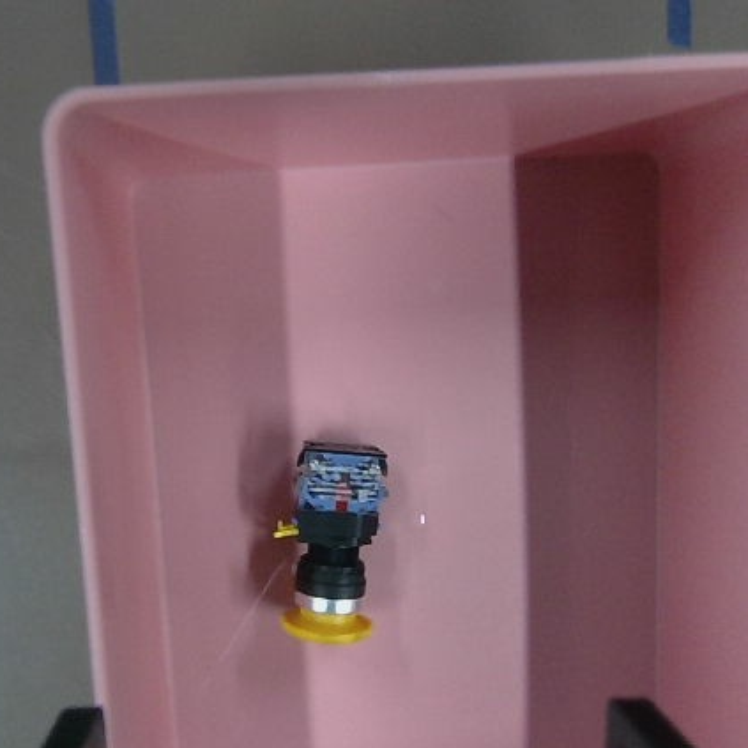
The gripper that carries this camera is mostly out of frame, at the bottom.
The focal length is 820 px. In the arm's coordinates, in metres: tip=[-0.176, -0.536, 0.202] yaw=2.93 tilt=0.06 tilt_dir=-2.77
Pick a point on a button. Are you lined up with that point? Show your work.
Button: at (335, 540)
Spot straight below the gripper: (301, 539)
Gap right in the image ~ 0.013 m
Gap up in the image ~ 0.000 m
Image right, in the arm's axes = (cos(yaw), sin(yaw)) = (cos(2.93), sin(2.93)) = (-0.978, 0.210)
Image up, in the arm's axes = (-sin(yaw), cos(yaw)) = (-0.210, -0.978)
Move = gap right * image right + gap up * image up = 0.013 * (-0.978, 0.210) + 0.000 * (-0.210, -0.978) = (-0.013, 0.003) m
New position = tip + move = (-0.176, -0.536) + (-0.013, 0.003) = (-0.189, -0.533) m
Distance to move = sqrt((-0.013)**2 + 0.003**2) = 0.013 m
Lined up (within 0.02 m)? 0.013 < 0.02, so yes
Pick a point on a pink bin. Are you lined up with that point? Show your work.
Pink bin: at (112, 533)
Spot straight below the gripper: (301, 539)
Gap right in the image ~ -0.065 m
Gap up in the image ~ 0.015 m
Image right, in the arm's axes = (cos(yaw), sin(yaw)) = (cos(2.93), sin(2.93)) = (-0.978, 0.210)
Image up, in the arm's axes = (-sin(yaw), cos(yaw)) = (-0.210, -0.978)
Move = gap right * image right + gap up * image up = -0.065 * (-0.978, 0.210) + 0.015 * (-0.210, -0.978) = (0.060, -0.028) m
New position = tip + move = (-0.176, -0.536) + (0.060, -0.028) = (-0.116, -0.564) m
Distance to move = sqrt(0.060**2 + (-0.028)**2) = 0.066 m
Lined up (within 0.02 m)? 0.066 >= 0.02, so no
